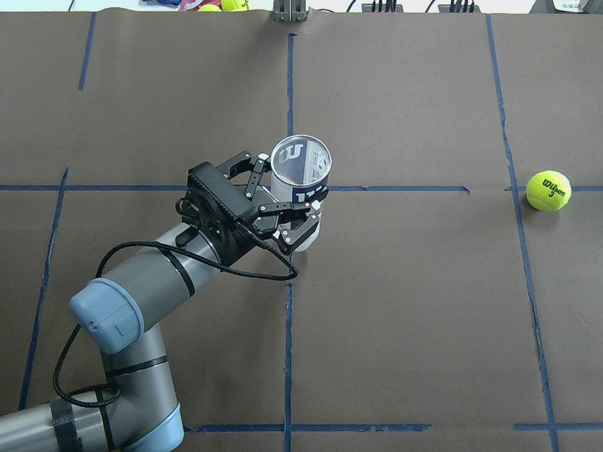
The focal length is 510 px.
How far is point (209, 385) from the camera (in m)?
0.776
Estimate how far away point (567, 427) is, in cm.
76.0
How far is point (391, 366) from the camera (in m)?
0.788
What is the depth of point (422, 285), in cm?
83.5
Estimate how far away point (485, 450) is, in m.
0.748
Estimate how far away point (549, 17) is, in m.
1.036
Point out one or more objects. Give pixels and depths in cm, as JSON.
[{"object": "black power strip", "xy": [369, 1], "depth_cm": 114.5}, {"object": "aluminium frame post", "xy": [289, 4], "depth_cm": 99.1}]
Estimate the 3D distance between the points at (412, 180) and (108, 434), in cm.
62.6
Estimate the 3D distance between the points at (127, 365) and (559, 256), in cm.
70.1
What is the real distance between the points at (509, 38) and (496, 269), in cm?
49.8
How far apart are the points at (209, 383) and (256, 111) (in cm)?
50.2
